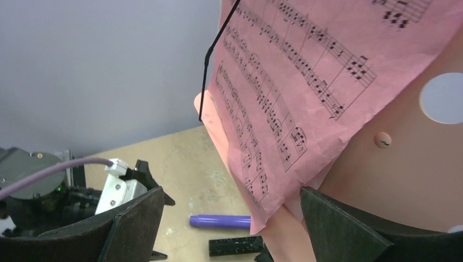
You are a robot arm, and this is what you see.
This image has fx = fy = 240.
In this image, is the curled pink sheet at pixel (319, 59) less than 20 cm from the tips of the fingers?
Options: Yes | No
Yes

